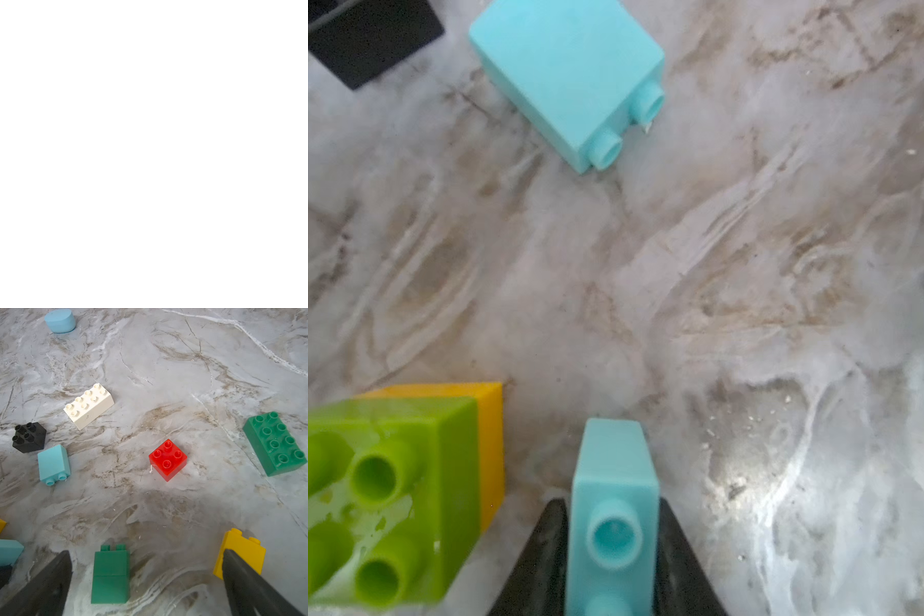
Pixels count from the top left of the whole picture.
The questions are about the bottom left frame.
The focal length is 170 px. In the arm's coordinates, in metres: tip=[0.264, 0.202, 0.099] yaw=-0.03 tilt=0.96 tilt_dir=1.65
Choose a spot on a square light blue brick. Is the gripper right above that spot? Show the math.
Square light blue brick: pixel (54, 462)
Where the gripper would land: (161, 559)
Offset right in the picture ≈ -0.130 m
Offset up in the picture ≈ 0.098 m
Picture right, in the arm's axes = (cos(yaw), sin(yaw)) = (cos(-0.03), sin(-0.03)) = (1.000, -0.030)
Picture up, in the arm's axes = (-sin(yaw), cos(yaw)) = (0.030, 1.000)
Move = offset right × picture right + offset up × picture up = -0.130 × (1.000, -0.030) + 0.098 × (0.030, 1.000) = (-0.127, 0.102) m
New position = tip + move = (0.264, 0.202) + (-0.127, 0.102) = (0.137, 0.304) m
Length of the move = √((-0.127)² + 0.102²) = 0.163 m
Lined up (within 0.02 m)? 0.163 ≥ 0.02, so no
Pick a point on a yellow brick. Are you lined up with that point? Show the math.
Yellow brick: pixel (241, 548)
Where the gripper would land: (161, 559)
Offset right in the picture ≈ 0.072 m
Offset up in the picture ≈ 0.009 m
Picture right, in the arm's axes = (cos(yaw), sin(yaw)) = (cos(-0.03), sin(-0.03)) = (1.000, -0.030)
Picture up, in the arm's axes = (-sin(yaw), cos(yaw)) = (0.030, 1.000)
Move = offset right × picture right + offset up × picture up = 0.072 × (1.000, -0.030) + 0.009 × (0.030, 1.000) = (0.072, 0.007) m
New position = tip + move = (0.264, 0.202) + (0.072, 0.007) = (0.336, 0.209) m
Length of the move = √(0.072² + 0.007²) = 0.072 m
Lined up (within 0.02 m)? 0.072 ≥ 0.02, so no
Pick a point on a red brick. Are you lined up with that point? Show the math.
Red brick: pixel (167, 459)
Where the gripper would land: (161, 559)
Offset right in the picture ≈ 0.010 m
Offset up in the picture ≈ 0.092 m
Picture right, in the arm's axes = (cos(yaw), sin(yaw)) = (cos(-0.03), sin(-0.03)) = (1.000, -0.030)
Picture up, in the arm's axes = (-sin(yaw), cos(yaw)) = (0.030, 1.000)
Move = offset right × picture right + offset up × picture up = 0.010 × (1.000, -0.030) + 0.092 × (0.030, 1.000) = (0.013, 0.092) m
New position = tip + move = (0.264, 0.202) + (0.013, 0.092) = (0.277, 0.294) m
Length of the move = √(0.013² + 0.092²) = 0.093 m
Lined up (within 0.02 m)? 0.093 ≥ 0.02, so no
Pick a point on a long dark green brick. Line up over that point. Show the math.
Long dark green brick: pixel (273, 443)
Where the gripper would land: (161, 559)
Offset right in the picture ≈ 0.123 m
Offset up in the picture ≈ 0.104 m
Picture right, in the arm's axes = (cos(yaw), sin(yaw)) = (cos(-0.03), sin(-0.03)) = (1.000, -0.030)
Picture up, in the arm's axes = (-sin(yaw), cos(yaw)) = (0.030, 1.000)
Move = offset right × picture right + offset up × picture up = 0.123 × (1.000, -0.030) + 0.104 × (0.030, 1.000) = (0.126, 0.100) m
New position = tip + move = (0.264, 0.202) + (0.126, 0.100) = (0.390, 0.302) m
Length of the move = √(0.126² + 0.100²) = 0.161 m
Lined up before the move (within 0.02 m)? 0.161 ≥ 0.02, so no
